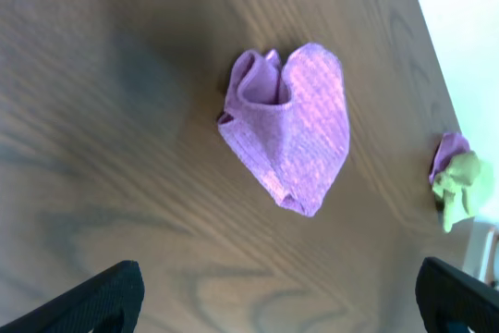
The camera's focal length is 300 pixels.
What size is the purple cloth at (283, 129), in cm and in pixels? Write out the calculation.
Real span ≈ 15.8 cm
Opposite edges: (275, 51), (293, 209)
Span in pixels = √((293 − 275)² + (209 − 51)²) = 159 px
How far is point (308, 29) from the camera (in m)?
0.33
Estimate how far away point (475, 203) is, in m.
0.65
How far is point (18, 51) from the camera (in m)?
0.17
